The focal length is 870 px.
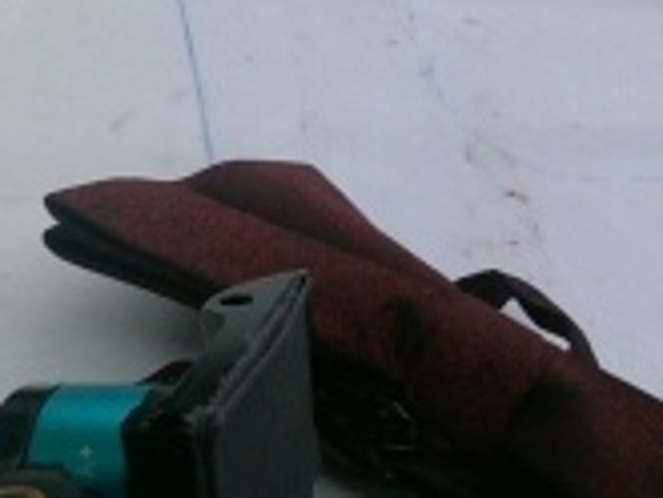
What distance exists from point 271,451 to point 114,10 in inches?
5.99

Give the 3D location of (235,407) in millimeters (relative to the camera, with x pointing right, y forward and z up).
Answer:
(-7, 71, -13)

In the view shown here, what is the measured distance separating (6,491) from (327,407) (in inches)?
2.26

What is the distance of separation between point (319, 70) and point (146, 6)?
0.042 meters

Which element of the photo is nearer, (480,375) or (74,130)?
(480,375)

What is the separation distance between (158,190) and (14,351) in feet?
0.121

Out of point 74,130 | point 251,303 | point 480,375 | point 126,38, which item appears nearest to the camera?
point 251,303

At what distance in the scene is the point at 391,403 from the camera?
115mm

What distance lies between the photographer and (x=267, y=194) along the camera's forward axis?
138 mm

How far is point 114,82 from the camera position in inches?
7.41

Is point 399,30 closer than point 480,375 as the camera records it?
No

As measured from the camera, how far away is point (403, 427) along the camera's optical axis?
12.0 centimetres

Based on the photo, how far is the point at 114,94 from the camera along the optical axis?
0.609 ft

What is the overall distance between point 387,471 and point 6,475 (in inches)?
2.65

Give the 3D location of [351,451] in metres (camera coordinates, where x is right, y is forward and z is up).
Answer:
(0.003, 0.124, -0.029)

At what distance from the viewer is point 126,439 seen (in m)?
0.068

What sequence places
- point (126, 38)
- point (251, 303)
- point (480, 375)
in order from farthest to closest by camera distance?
1. point (126, 38)
2. point (480, 375)
3. point (251, 303)

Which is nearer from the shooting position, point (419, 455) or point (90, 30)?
point (419, 455)

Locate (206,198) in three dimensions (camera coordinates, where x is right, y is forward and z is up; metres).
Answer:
(-0.017, 0.130, 0.007)

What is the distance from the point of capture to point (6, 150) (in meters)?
0.170

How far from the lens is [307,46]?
206 mm

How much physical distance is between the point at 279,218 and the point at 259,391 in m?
0.060

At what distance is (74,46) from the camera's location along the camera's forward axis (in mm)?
195
